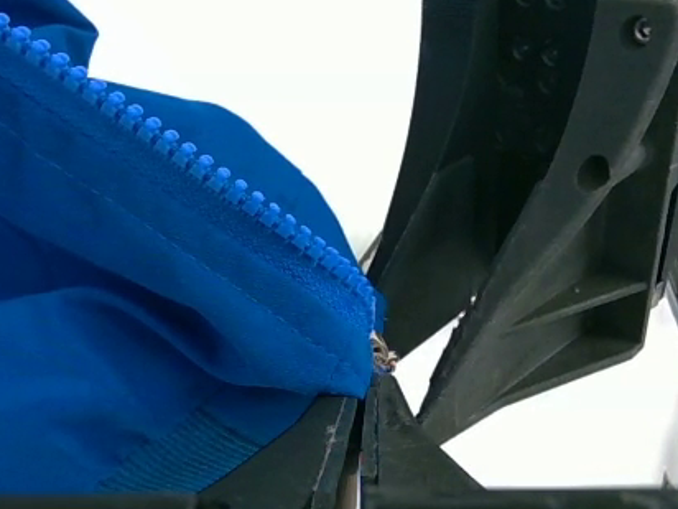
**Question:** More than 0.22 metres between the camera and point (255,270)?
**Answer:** Nope.

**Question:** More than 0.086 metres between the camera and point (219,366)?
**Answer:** Yep.

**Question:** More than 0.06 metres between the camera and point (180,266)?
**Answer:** Yep.

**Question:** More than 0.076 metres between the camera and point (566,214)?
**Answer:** Yep.

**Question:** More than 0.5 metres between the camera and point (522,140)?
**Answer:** Nope.

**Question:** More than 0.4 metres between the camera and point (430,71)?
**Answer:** Nope.

